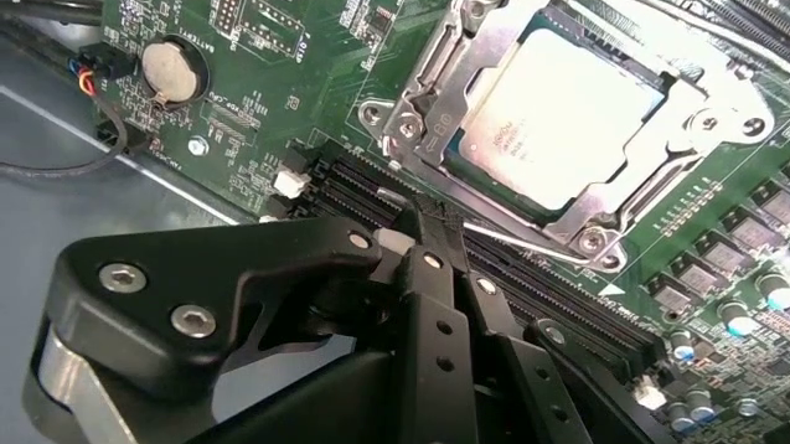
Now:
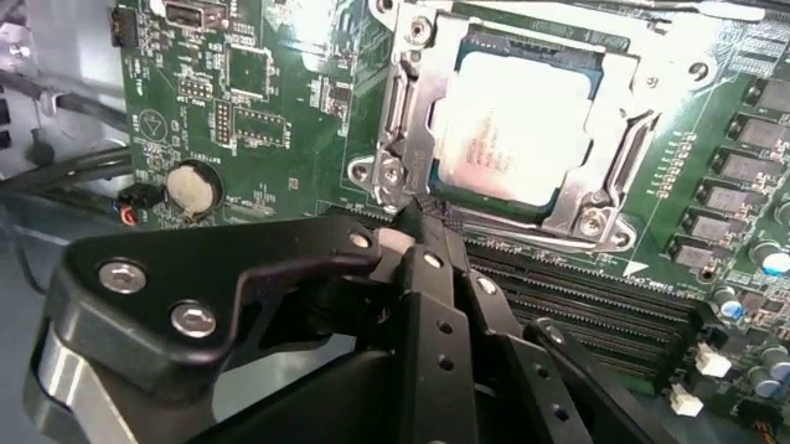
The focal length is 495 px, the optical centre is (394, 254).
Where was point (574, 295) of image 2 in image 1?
[548, 301]
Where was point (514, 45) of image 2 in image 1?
[587, 35]
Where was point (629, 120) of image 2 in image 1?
[669, 154]
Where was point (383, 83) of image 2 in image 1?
[431, 26]
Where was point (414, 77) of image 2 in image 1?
[470, 33]
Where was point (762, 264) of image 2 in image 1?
[727, 322]
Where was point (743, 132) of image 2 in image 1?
[769, 200]
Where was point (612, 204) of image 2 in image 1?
[618, 227]
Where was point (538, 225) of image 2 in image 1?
[540, 227]
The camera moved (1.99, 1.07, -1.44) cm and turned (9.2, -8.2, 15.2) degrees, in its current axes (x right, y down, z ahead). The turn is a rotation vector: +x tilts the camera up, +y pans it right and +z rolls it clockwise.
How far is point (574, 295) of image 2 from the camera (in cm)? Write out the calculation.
Match in image 1: (548, 301)
Lens distortion: small
Without the rotation = (548, 301) rotated by (-9.2, 8.2, -15.2) degrees = (653, 332)
Parallax in x = 653 - 574 = 79 px
Pixels from centre = 653 - 394 = 259 px
Depth = (focal length · move right - pixels from centre · move ahead) / parallax = (495 · 1.99 - 259 · (-1.44)) / 79 = (985.05 - (-372.96)) / 79 = 1358.01 / 79 = 17.2 cm
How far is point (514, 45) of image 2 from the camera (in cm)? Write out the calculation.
Match in image 1: (587, 35)
Lens distortion: small
Without the rotation = (587, 35) rotated by (-9.2, 8.2, -15.2) degrees = (602, 63)
Parallax in x = 602 - 514 = 88 px
Pixels from centre = 602 - 394 = 208 px
Depth = (focal length · move right - pixels from centre · move ahead) / parallax = (495 · 1.99 - 208 · (-1.44)) / 88 = (985.05 - (-299.52)) / 88 = 1284.57 / 88 = 14.6 cm
